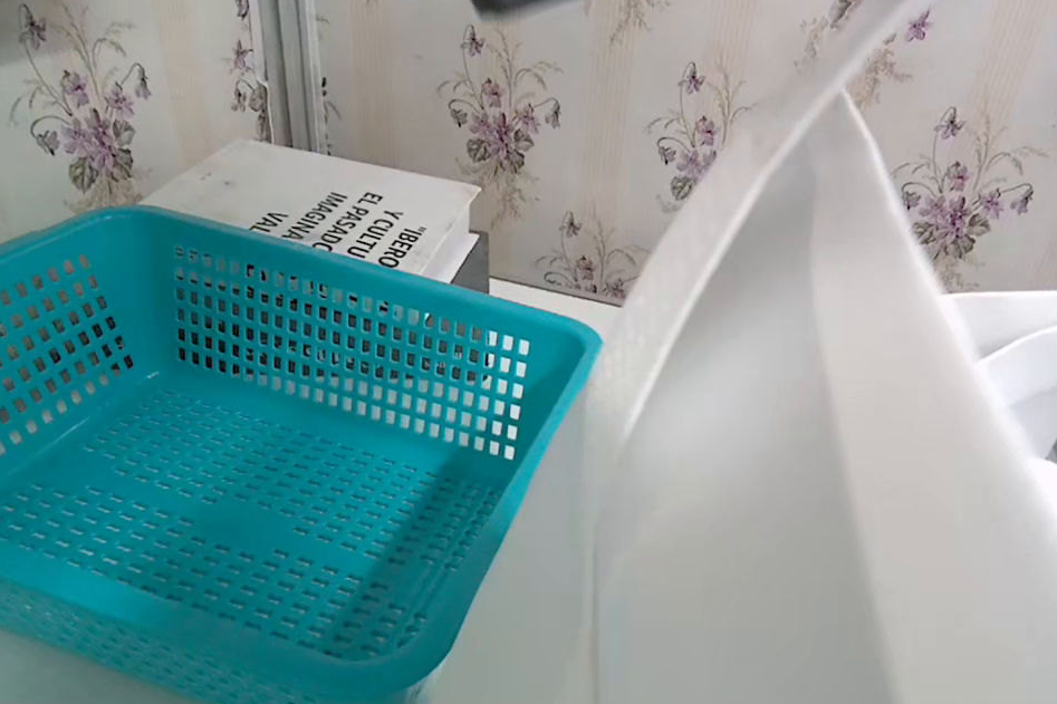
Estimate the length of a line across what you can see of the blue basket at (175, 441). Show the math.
Physical size: about 25.9 cm
Edges: (25, 633), (180, 217)
Size in pixels = sqrt((180 - 25)^2 + (633 - 217)^2) = 444 px
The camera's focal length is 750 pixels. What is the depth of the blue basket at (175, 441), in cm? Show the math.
Depth = focal length * physical size / size in pixels = 750 * 25.9 / 444 = 43.8 cm
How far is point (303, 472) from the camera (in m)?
0.47
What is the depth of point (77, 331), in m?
0.47
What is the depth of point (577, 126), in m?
0.74
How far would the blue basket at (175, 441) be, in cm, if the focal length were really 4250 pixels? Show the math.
Depth = focal length * physical size / size in pixels = 4250 * 25.9 / 444 = 247.9 cm
